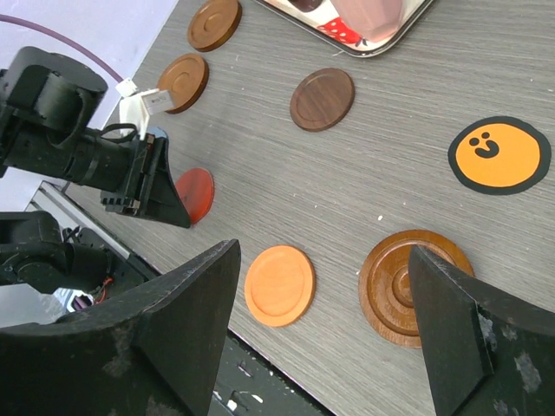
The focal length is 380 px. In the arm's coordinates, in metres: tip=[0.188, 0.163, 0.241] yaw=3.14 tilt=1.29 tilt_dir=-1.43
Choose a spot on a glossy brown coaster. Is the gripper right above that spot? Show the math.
Glossy brown coaster: at (322, 100)
Spot straight below the gripper: (436, 311)
Error right in the image ≈ -0.113 m
Error up in the image ≈ 0.264 m
Image right, in the arm's axes = (cos(yaw), sin(yaw)) = (cos(3.14), sin(3.14)) = (-1.000, 0.002)
Image up, in the arm's axes = (-sin(yaw), cos(yaw)) = (-0.002, -1.000)
Move = error right × image right + error up × image up = -0.113 × (-1.000, 0.002) + 0.264 × (-0.002, -1.000) = (0.112, -0.264) m
Target = tip + move = (0.188, 0.163) + (0.112, -0.264) = (0.300, -0.101) m
Distance to move = √(0.112² + (-0.264)²) = 0.287 m
Lined up (within 0.02 m)? 0.287 ≥ 0.02, so no
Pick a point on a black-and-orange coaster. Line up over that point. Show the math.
Black-and-orange coaster: at (500, 149)
Spot straight below the gripper: (436, 311)
Error right in the image ≈ 0.077 m
Error up in the image ≈ 0.148 m
Image right, in the arm's axes = (cos(yaw), sin(yaw)) = (cos(3.14), sin(3.14)) = (-1.000, 0.002)
Image up, in the arm's axes = (-sin(yaw), cos(yaw)) = (-0.002, -1.000)
Move = error right × image right + error up × image up = 0.077 × (-1.000, 0.002) + 0.148 × (-0.002, -1.000) = (-0.077, -0.148) m
Target = tip + move = (0.188, 0.163) + (-0.077, -0.148) = (0.111, 0.015) m
Distance to move = √((-0.077)² + (-0.148)²) = 0.167 m
Lined up to begin with (within 0.02 m)? 0.167 ≥ 0.02, so no
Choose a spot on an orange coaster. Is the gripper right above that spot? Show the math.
Orange coaster: at (281, 276)
Spot straight below the gripper: (436, 311)
Error right in the image ≈ -0.165 m
Error up in the image ≈ 0.045 m
Image right, in the arm's axes = (cos(yaw), sin(yaw)) = (cos(3.14), sin(3.14)) = (-1.000, 0.002)
Image up, in the arm's axes = (-sin(yaw), cos(yaw)) = (-0.002, -1.000)
Move = error right × image right + error up × image up = -0.165 × (-1.000, 0.002) + 0.045 × (-0.002, -1.000) = (0.165, -0.045) m
Target = tip + move = (0.188, 0.163) + (0.165, -0.045) = (0.353, 0.118) m
Distance to move = √(0.165² + (-0.045)²) = 0.171 m
Lined up (within 0.02 m)? 0.171 ≥ 0.02, so no
